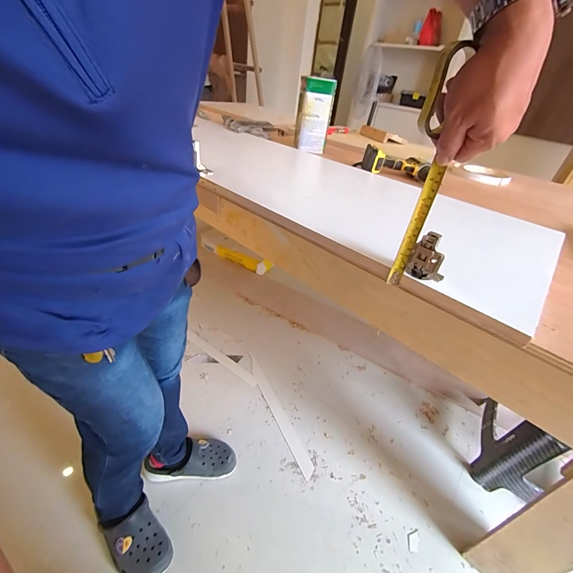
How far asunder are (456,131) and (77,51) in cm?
31.2

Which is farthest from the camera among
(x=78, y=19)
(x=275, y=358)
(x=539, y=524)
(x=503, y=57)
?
(x=275, y=358)

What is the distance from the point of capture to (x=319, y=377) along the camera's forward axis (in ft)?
4.006

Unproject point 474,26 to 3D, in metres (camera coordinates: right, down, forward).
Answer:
(0.168, -0.232, 0.265)

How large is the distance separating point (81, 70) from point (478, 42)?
0.323m

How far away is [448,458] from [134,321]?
1111 millimetres

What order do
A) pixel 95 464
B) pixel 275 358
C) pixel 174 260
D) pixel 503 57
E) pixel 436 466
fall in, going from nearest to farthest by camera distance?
1. pixel 503 57
2. pixel 174 260
3. pixel 95 464
4. pixel 436 466
5. pixel 275 358

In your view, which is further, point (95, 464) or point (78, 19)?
point (95, 464)

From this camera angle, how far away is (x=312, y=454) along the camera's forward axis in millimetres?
979

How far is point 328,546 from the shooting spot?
797 millimetres

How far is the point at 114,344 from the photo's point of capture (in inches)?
16.39

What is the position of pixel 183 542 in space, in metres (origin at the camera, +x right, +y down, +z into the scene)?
(-0.266, 0.658, 0.761)

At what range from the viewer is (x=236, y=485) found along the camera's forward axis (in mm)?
886

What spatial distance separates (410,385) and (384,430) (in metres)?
0.250

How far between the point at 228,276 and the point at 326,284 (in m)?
1.006

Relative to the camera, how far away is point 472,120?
0.914 ft

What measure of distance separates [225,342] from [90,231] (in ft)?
3.615

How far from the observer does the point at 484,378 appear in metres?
0.579

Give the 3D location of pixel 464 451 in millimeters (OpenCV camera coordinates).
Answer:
(632, 585, 1048)

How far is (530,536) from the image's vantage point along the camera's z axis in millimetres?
648

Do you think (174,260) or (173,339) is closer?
(174,260)

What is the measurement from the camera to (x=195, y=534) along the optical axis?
0.782 m

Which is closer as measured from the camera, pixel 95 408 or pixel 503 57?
pixel 503 57
